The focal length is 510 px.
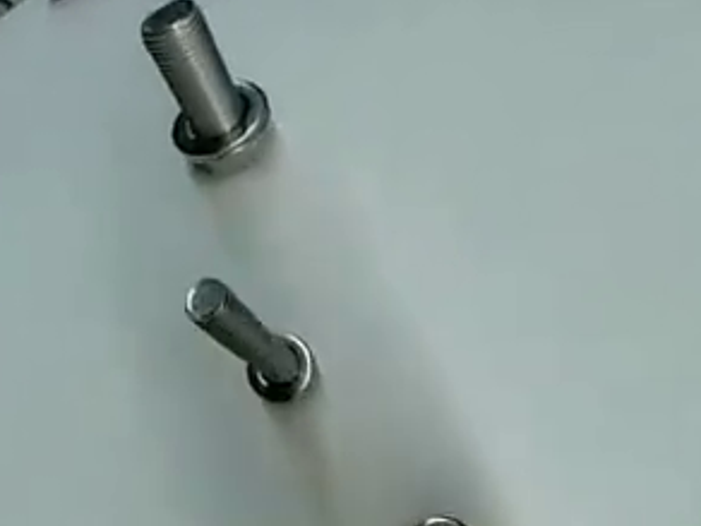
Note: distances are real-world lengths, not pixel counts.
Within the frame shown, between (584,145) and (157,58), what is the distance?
0.15 metres

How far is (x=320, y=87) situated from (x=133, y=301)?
108mm

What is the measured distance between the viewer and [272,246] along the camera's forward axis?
167mm

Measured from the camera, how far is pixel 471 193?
16.6 cm

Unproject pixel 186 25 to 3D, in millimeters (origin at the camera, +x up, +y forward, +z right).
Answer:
(70, 131, -48)

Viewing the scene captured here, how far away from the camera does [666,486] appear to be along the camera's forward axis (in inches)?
4.52

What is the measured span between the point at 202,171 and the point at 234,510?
4.79 inches

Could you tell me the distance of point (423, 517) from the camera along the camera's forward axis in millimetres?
123

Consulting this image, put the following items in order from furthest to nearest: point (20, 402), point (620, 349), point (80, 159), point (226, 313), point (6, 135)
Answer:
point (6, 135)
point (80, 159)
point (20, 402)
point (620, 349)
point (226, 313)

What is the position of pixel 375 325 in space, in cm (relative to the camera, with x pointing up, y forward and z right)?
(-1.8, 15.0, 0.7)

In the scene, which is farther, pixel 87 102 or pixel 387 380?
pixel 87 102

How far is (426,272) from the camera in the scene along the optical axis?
155 millimetres

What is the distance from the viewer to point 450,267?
154mm

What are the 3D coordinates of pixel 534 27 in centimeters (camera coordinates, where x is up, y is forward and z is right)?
(11.0, 20.3, 7.8)

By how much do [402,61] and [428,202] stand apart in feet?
0.24

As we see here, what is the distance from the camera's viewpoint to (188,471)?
0.14 meters

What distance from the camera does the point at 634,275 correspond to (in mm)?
145

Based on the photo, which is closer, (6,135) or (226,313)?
(226,313)

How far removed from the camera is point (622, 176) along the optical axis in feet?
0.53

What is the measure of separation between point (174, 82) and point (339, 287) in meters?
0.09

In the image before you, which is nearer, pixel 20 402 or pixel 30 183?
pixel 20 402

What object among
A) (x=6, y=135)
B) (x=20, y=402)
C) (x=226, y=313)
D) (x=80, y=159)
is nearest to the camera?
(x=226, y=313)

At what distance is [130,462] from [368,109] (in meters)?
0.15
